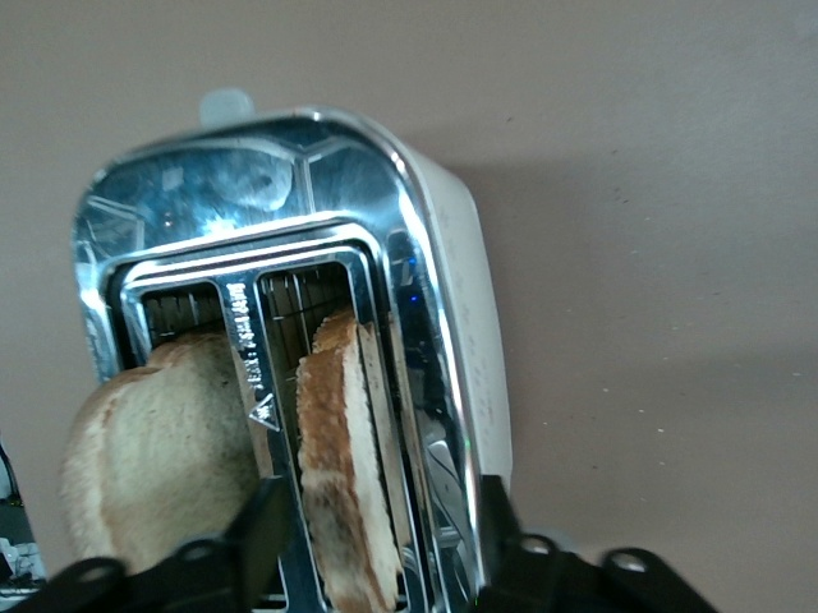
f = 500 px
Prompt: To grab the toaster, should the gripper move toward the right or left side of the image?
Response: left

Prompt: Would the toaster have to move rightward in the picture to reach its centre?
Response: yes

